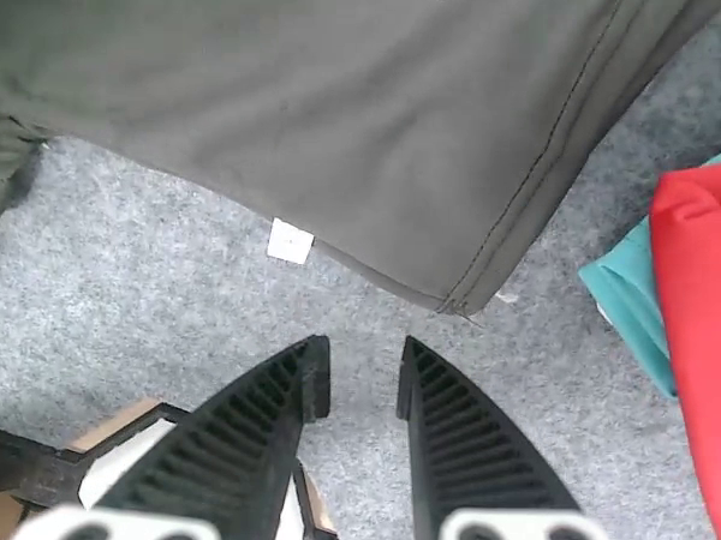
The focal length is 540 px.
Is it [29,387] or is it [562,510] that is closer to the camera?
[562,510]

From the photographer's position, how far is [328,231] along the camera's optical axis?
0.214m

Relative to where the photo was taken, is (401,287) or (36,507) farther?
(36,507)

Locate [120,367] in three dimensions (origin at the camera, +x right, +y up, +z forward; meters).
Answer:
(-0.108, -0.044, 0.247)

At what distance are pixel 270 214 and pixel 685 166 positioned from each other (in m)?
0.155

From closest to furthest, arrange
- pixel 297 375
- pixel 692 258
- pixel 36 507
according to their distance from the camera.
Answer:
pixel 297 375
pixel 692 258
pixel 36 507

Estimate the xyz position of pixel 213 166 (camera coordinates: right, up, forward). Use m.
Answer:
(-0.055, 0.039, 0.204)

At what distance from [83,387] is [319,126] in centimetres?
16.4

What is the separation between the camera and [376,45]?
18.4 cm

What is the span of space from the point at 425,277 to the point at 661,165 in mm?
96

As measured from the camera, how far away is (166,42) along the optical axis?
0.609 feet

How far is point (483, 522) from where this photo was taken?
7.5 centimetres

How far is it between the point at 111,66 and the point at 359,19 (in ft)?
0.287

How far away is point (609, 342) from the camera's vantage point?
0.232 m

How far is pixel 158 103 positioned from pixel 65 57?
33 millimetres

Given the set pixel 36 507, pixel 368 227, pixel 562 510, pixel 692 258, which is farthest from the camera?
pixel 36 507

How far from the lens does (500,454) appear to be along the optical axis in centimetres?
9.3

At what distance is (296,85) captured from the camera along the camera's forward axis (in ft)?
0.624

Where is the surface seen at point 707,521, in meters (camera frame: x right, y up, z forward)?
(0.179, -0.130, 0.278)

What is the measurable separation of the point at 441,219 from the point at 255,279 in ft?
0.263

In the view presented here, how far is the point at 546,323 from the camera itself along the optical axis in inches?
9.02

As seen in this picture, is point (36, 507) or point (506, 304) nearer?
point (506, 304)

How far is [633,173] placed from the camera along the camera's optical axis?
0.652 feet
